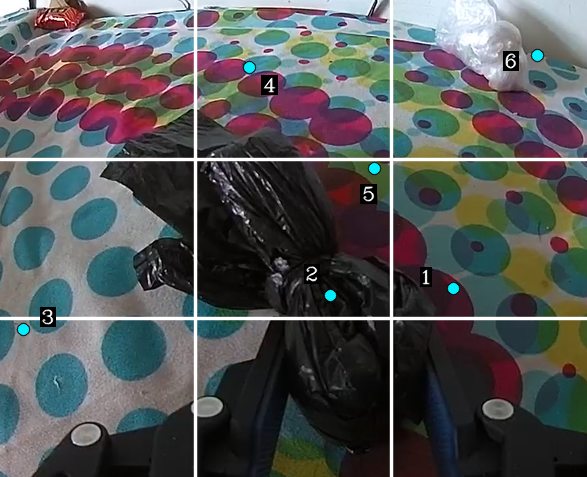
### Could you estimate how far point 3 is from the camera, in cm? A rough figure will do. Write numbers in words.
fourteen centimetres

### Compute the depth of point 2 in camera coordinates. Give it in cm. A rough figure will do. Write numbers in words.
eleven centimetres

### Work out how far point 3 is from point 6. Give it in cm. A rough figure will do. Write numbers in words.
thirty-five centimetres

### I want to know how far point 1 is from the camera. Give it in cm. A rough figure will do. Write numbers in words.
fourteen centimetres

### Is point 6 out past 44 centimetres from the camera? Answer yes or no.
no

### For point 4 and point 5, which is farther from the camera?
point 4

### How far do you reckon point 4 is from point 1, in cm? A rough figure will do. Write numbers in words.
eighteen centimetres

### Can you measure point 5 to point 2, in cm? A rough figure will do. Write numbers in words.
nine centimetres

